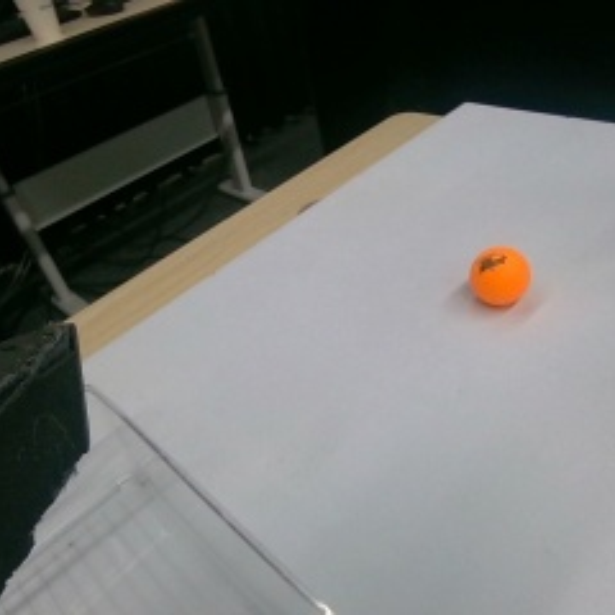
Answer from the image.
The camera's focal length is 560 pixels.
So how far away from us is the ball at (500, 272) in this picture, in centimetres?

Around 37.1 centimetres

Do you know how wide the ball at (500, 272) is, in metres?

Around 0.040 metres

